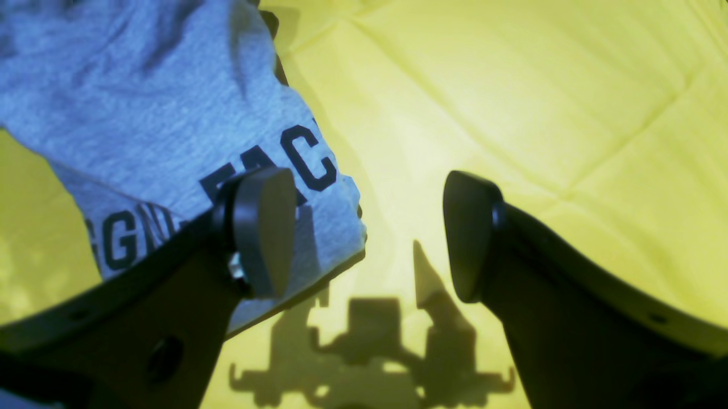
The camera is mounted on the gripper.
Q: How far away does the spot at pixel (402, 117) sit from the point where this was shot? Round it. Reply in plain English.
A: The distance between the lens and the spot at pixel (402, 117) is 0.25 m.
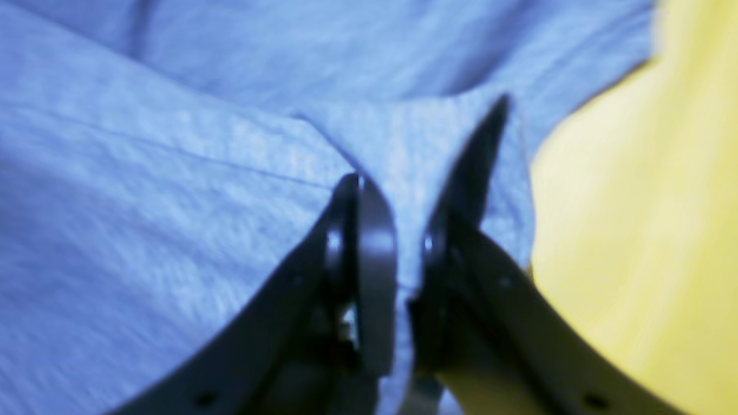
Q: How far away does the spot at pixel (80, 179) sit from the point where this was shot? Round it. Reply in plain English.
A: The distance between the lens and the spot at pixel (80, 179) is 0.18 m.
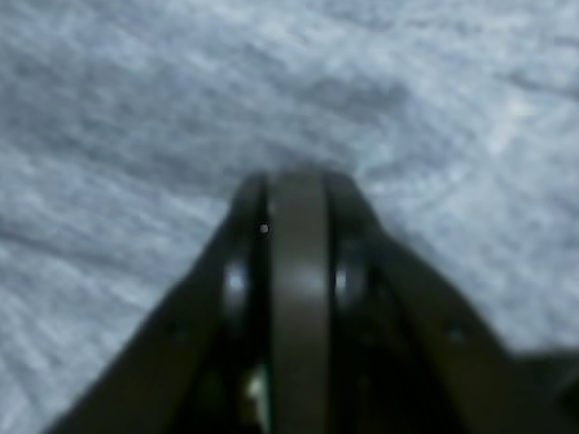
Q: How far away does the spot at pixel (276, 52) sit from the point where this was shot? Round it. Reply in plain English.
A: The distance between the lens and the spot at pixel (276, 52) is 0.12 m.
